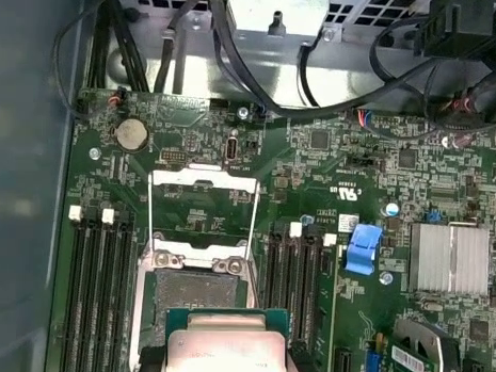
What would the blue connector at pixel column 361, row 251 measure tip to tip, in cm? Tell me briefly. Looks like 3.1 cm.
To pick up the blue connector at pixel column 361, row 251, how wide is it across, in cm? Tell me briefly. 1.7 cm or so.
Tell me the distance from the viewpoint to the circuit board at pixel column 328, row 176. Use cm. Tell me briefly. I'd say 27.6 cm.
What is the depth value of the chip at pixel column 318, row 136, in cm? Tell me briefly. Looks like 27.8 cm.
